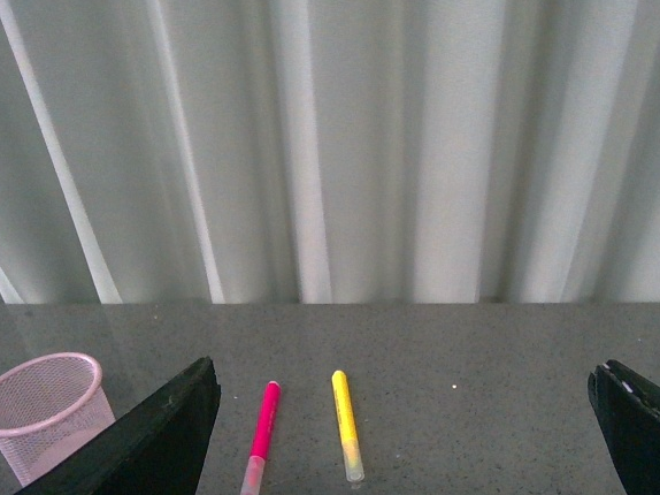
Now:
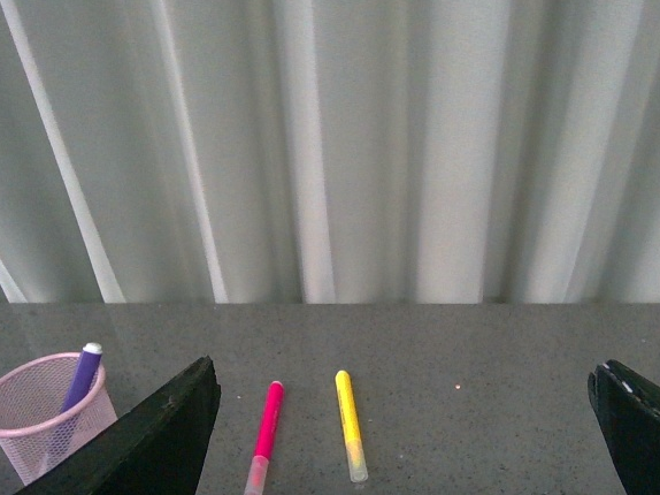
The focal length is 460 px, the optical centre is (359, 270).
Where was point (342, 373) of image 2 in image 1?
[338, 373]
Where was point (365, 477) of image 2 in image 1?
[361, 476]
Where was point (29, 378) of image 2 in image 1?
[25, 379]
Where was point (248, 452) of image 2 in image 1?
[245, 452]
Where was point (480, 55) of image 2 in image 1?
[475, 55]
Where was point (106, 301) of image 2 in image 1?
[102, 301]
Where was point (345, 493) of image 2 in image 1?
[341, 492]
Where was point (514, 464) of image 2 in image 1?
[510, 463]
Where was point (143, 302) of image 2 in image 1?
[140, 302]
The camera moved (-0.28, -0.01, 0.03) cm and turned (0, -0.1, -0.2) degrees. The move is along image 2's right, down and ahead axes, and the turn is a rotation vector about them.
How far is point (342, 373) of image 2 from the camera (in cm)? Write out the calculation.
Same point in image 1: (338, 373)
Lens distortion: small
With the camera's turn undone = (338, 373) rotated by (0, 0.1, 0.2) degrees = (338, 373)
Shift in x = 338 - 342 = -4 px, too small to triangulate
Estimated depth ≈ 50.2 cm
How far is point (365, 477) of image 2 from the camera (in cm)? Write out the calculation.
Same point in image 1: (361, 476)
Lens distortion: small
With the camera's turn undone = (361, 476) rotated by (0, 0.1, 0.2) degrees = (361, 476)
Shift in x = 361 - 365 = -4 px, too small to triangulate
Estimated depth ≈ 39.7 cm
